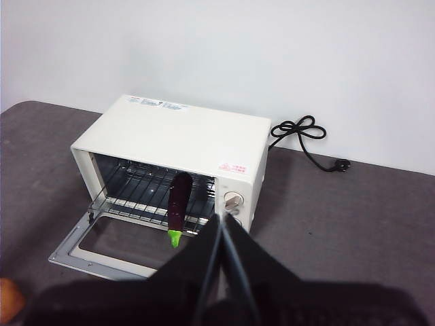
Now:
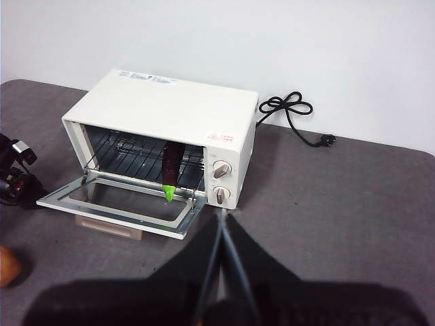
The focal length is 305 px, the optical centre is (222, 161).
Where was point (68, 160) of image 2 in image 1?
[76, 184]
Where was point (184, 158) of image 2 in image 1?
[195, 185]
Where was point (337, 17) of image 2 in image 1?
[351, 43]
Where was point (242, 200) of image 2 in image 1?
[253, 229]
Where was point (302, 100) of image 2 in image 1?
[315, 124]
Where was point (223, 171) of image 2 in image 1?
[234, 203]
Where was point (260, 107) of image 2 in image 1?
[272, 131]
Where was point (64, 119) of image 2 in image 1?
[72, 147]
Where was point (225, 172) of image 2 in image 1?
[237, 204]
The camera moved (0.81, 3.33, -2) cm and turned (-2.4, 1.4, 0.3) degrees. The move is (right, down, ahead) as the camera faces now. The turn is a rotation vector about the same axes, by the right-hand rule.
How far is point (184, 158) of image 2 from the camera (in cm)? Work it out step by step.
Match in image 1: (195, 185)
Lens distortion: small
Without the rotation = (195, 185) rotated by (2.4, -1.4, -0.3) degrees = (188, 172)
Parallax in y = 172 - 158 = 14 px
Pixels from centre = 172 - 161 = 11 px
Depth = (focal length * move down - pixels from centre * move ahead) / parallax = (305 * 3.33 - 11 * (-2)) / 14 = (1015.65 - (-22)) / 14 = 1037.65 / 14 = 74.1 cm
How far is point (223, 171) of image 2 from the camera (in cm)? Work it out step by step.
Match in image 1: (234, 203)
Lens distortion: small
Without the rotation = (234, 203) rotated by (2.4, -1.4, -0.3) degrees = (227, 190)
Parallax in y = 190 - 171 = 19 px
Pixels from centre = 190 - 161 = 29 px
Depth = (focal length * move down - pixels from centre * move ahead) / parallax = (305 * 3.33 - 29 * (-2)) / 19 = (1015.65 - (-58)) / 19 = 1073.65 / 19 = 56.5 cm
